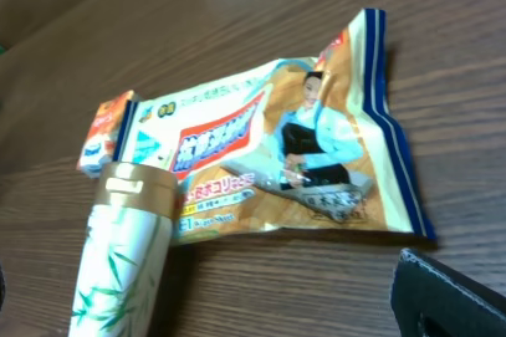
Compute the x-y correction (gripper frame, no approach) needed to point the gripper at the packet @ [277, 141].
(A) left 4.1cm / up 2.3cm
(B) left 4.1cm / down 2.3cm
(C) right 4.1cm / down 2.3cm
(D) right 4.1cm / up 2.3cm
C

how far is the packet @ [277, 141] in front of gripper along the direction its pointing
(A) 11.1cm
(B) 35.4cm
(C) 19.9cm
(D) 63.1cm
A

